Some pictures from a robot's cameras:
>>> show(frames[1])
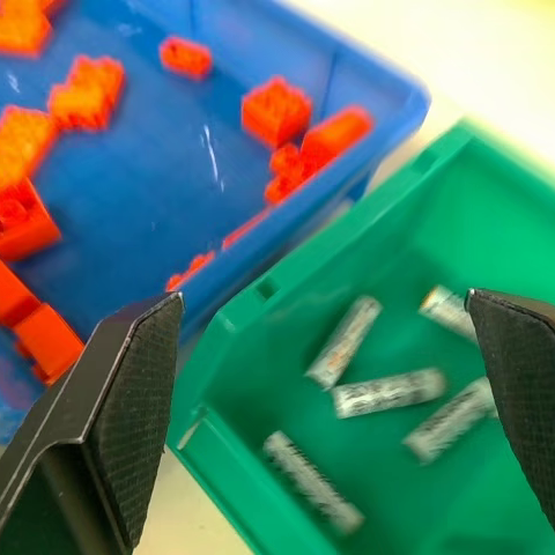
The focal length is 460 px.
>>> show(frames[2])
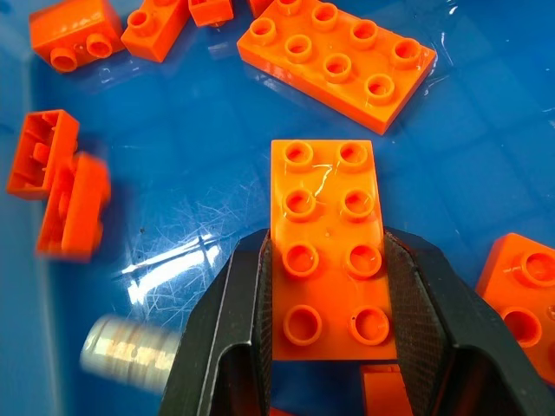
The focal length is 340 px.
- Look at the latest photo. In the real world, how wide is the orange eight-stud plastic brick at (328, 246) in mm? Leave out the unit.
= 29
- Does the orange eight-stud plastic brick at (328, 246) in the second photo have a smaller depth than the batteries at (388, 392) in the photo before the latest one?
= yes
